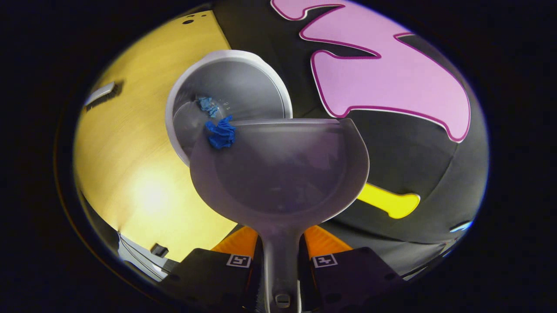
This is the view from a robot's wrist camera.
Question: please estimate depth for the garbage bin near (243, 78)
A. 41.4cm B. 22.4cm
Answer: B

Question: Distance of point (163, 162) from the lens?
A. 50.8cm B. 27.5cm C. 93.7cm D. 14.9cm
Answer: B

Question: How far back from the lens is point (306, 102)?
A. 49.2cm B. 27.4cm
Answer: B

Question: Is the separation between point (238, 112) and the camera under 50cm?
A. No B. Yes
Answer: B

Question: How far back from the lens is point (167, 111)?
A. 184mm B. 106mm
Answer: B

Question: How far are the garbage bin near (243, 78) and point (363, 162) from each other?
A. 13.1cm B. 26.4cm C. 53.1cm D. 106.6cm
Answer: B

